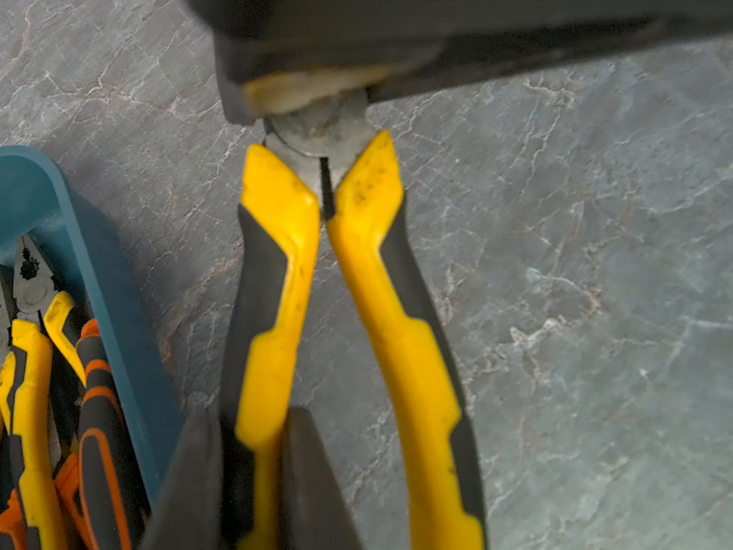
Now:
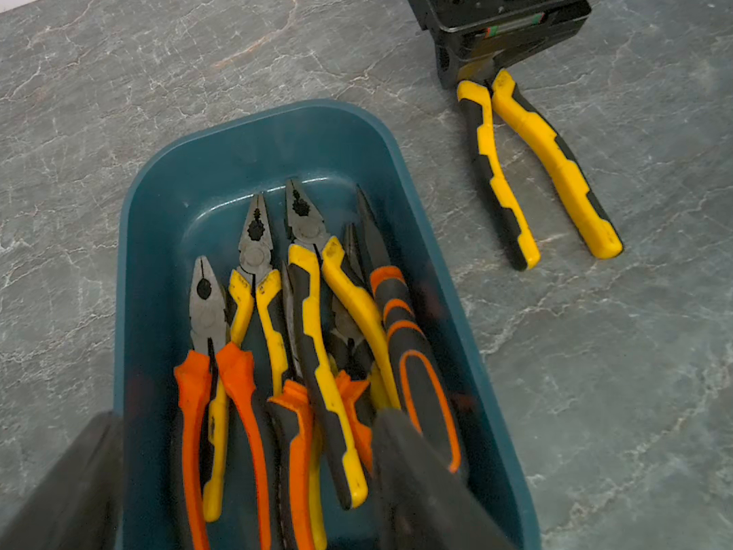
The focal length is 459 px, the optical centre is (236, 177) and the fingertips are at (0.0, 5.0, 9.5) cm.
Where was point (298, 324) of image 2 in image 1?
[10, 422]
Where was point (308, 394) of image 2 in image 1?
[26, 504]
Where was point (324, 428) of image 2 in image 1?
[27, 549]
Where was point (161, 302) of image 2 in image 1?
out of view
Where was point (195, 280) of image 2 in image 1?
out of view
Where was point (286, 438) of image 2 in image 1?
out of view
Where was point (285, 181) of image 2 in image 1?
[17, 240]
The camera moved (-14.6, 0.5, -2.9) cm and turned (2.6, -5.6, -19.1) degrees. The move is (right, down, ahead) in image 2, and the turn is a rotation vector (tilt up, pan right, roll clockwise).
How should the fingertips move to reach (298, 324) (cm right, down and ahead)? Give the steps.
In image 1: (10, 422)
Lens distortion: small
Corrected for the turn = (10, 422) rotated by (-2.6, 5.6, 19.1) degrees = (-9, 357)
Disparity in x = -9 − 298 = -307 px
Pixels from centre = -9 − 236 = -245 px
Depth = (focal length × move right − pixels from centre × move ahead) ÷ disparity = (459 × (-14.6) − (-245) × (-2.9)) ÷ (-307) = (-6701.4 − 710.5) ÷ (-307) = -7411.9 ÷ (-307) = 24.1 cm
Right of the camera ≈ 3.2 cm
Down from the camera ≈ 7.2 cm
From the fingertips = (right, down, depth) − fingertips = (3.2, 7.2, 24.1) − (0.0, 5.0, 9.5) = (3.2, 2.2, 14.6) cm
If I closed now, would that point be between the fingertips? no
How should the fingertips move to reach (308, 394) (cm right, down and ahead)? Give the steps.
In image 1: (26, 504)
Lens distortion: small
Corrected for the turn = (26, 504) rotated by (-2.6, 5.6, 19.1) degrees = (-23, 440)
Disparity in x = -23 − 308 = -331 px
Pixels from centre = -23 − 236 = -259 px
Depth = (focal length × move right − pixels from centre × move ahead) ÷ disparity = (459 × (-14.6) − (-259) × (-2.9)) ÷ (-331) = (-6701.4 − 751.1) ÷ (-331) = -7452.5 ÷ (-331) = 22.5 cm
Right of the camera ≈ 3.5 cm
Down from the camera ≈ 10.0 cm
From the fingertips = (right, down, depth) − fingertips = (3.5, 10.0, 22.5) − (0.0, 5.0, 9.5) = (3.5, 5.0, 13.0) cm
If I closed now, would that point be between the fingertips? no
